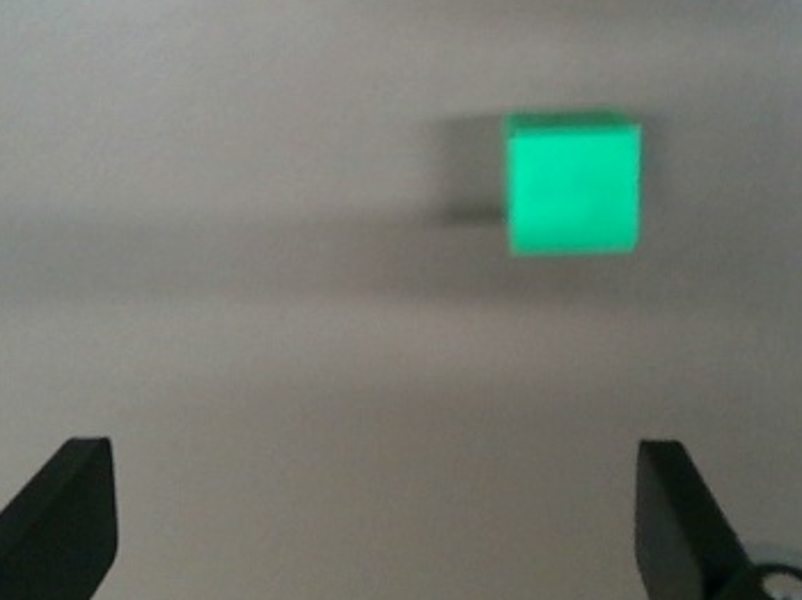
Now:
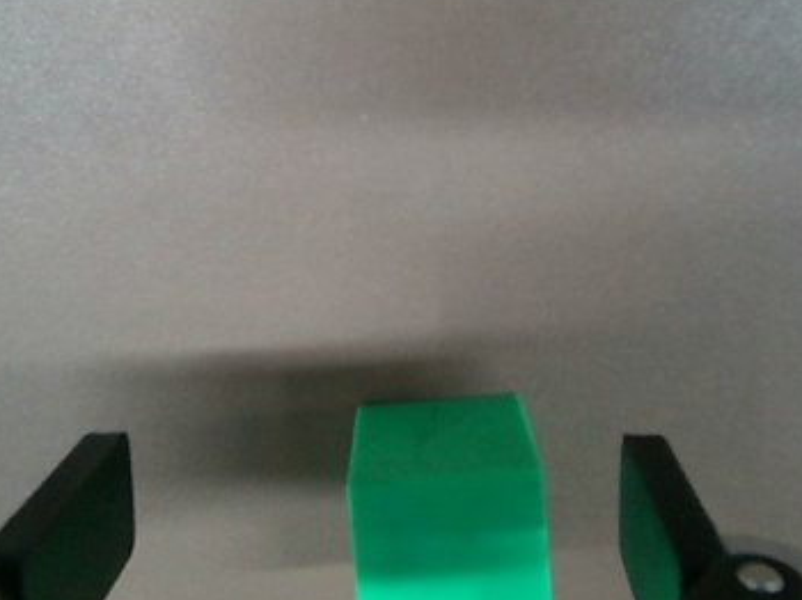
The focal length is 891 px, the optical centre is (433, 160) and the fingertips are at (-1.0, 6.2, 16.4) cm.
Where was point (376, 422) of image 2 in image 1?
[519, 119]
